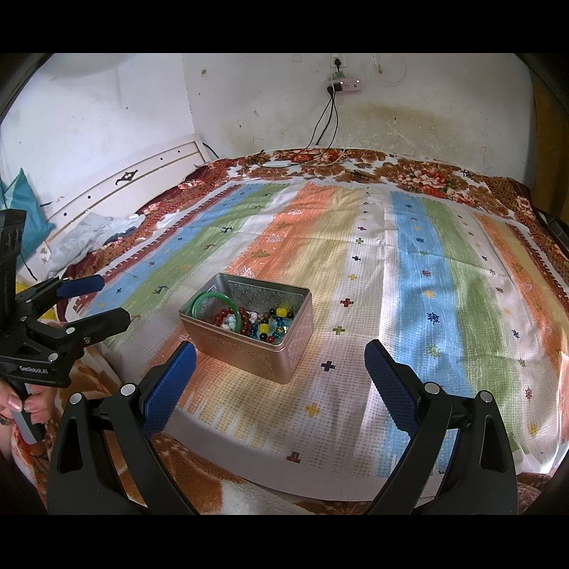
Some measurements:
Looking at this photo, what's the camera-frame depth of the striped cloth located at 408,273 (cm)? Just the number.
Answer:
34.6
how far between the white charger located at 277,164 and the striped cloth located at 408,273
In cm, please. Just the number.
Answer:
92.0
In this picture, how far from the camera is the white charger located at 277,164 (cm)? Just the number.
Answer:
99.5
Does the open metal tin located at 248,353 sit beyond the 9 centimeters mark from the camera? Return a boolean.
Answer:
true
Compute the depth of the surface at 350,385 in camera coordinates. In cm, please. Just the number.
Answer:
21.0
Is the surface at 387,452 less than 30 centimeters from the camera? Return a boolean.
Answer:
true
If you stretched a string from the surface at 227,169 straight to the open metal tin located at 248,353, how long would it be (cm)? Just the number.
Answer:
112.7
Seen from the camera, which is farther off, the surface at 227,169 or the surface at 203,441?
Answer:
surface at 227,169
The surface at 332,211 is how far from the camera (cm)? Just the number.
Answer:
56.1
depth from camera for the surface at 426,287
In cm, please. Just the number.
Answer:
31.8
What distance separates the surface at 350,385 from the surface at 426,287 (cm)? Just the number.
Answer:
22.8
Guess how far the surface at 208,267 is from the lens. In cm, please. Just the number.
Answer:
42.3
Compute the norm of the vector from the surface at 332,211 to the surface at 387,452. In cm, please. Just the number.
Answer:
55.2
